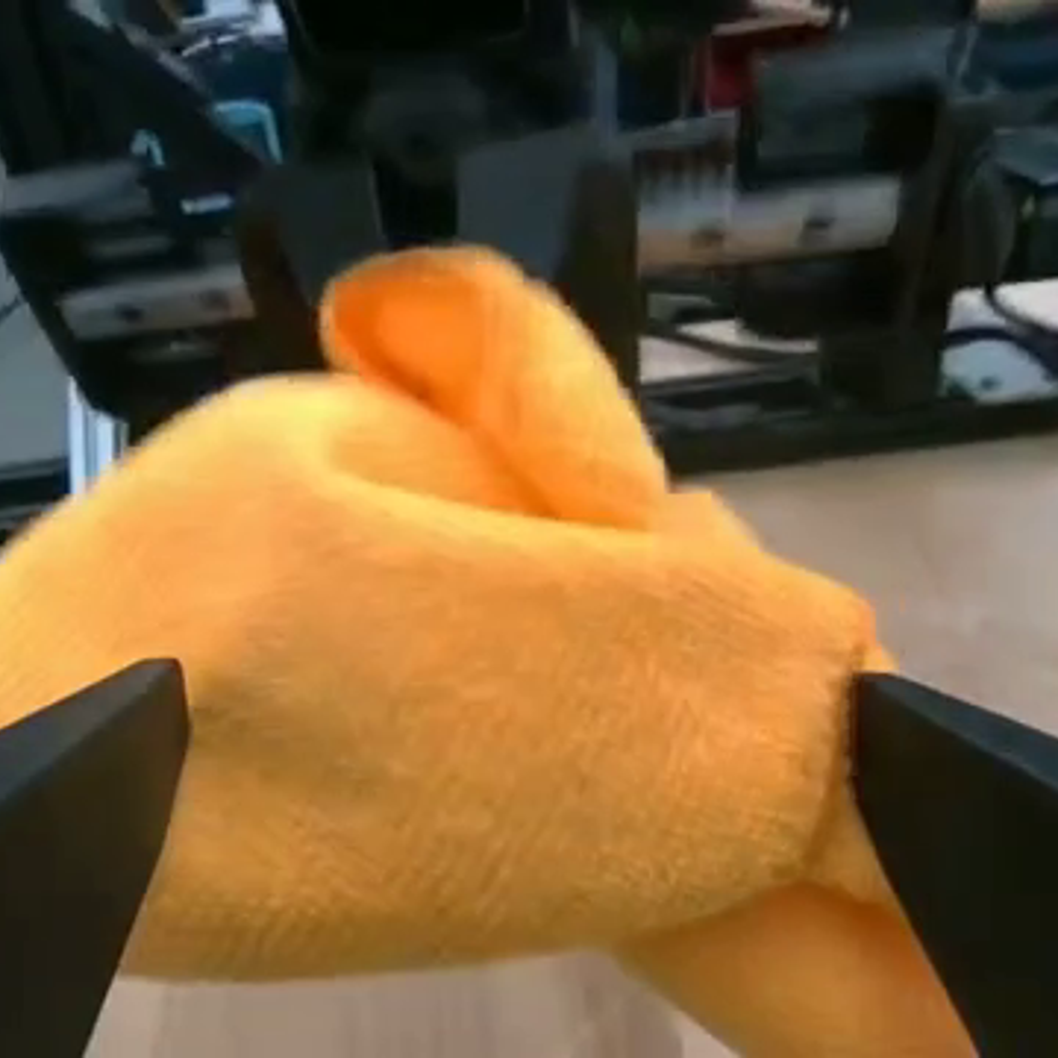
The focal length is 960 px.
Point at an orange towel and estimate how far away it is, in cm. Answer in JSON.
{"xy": [518, 665], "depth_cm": 10.3}
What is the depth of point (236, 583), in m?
0.108
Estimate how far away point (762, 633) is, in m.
0.104
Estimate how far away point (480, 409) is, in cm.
11.8
